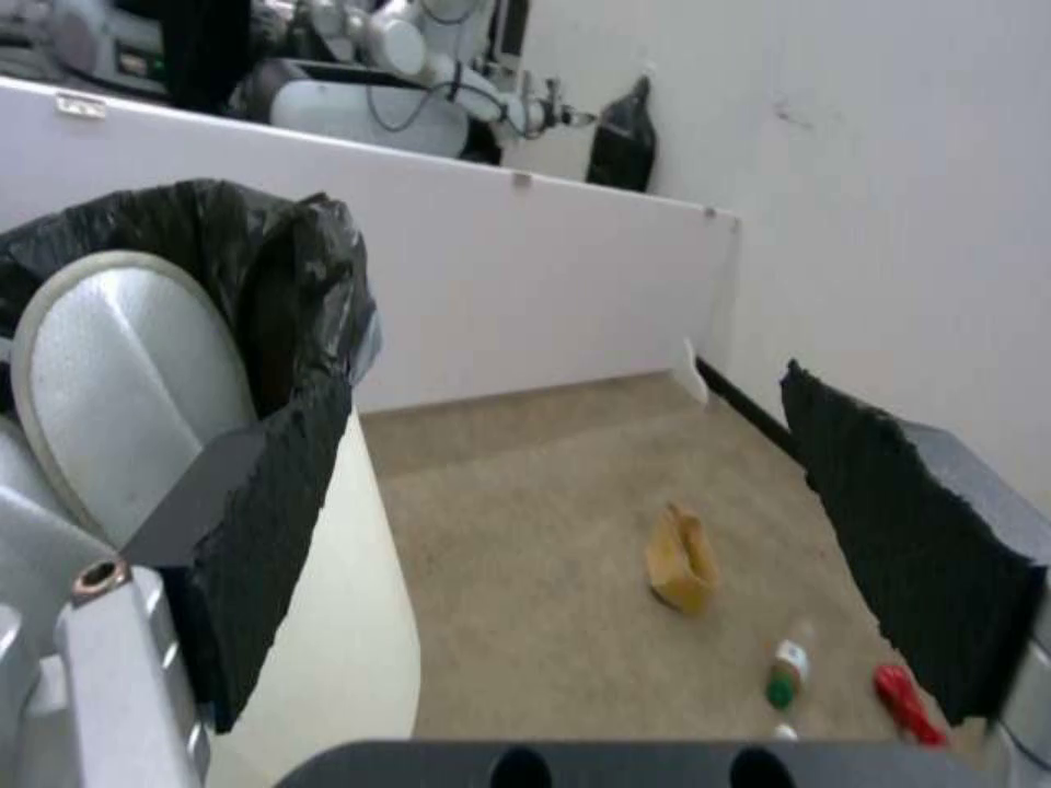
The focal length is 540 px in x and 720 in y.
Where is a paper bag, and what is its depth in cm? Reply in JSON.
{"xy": [682, 558], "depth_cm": 96.5}
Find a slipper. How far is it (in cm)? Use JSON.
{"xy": [120, 373], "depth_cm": 28.0}
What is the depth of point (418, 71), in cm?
125.2
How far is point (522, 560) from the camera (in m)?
0.950
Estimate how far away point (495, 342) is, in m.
1.217
